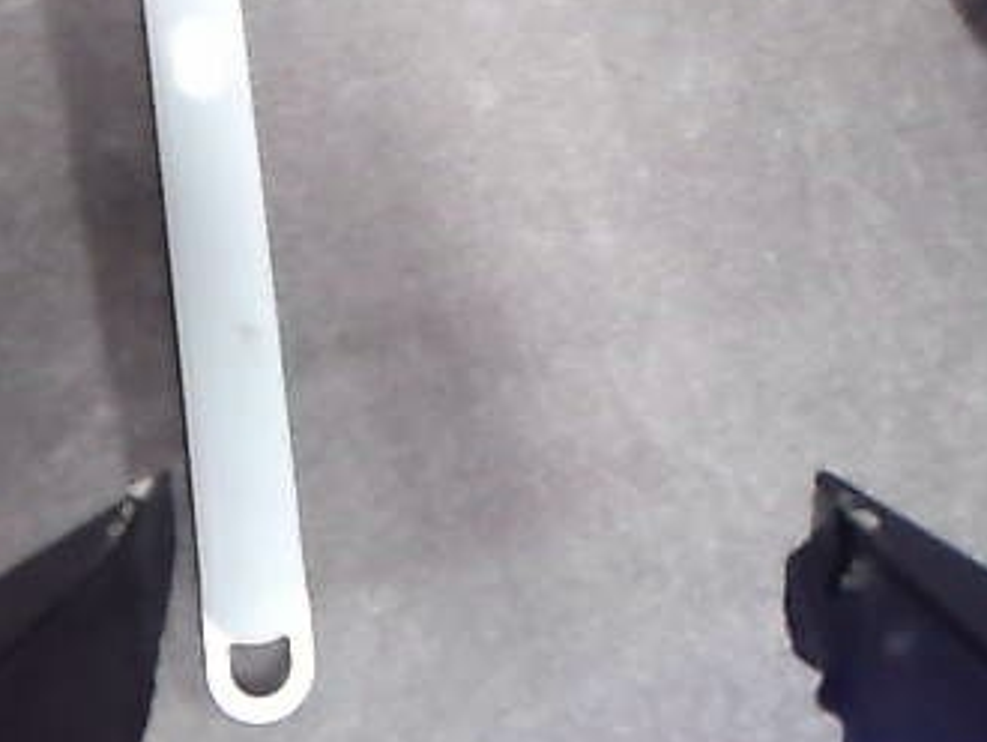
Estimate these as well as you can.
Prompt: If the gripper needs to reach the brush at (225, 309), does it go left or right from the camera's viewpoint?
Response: left

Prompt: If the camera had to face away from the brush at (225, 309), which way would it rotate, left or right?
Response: right

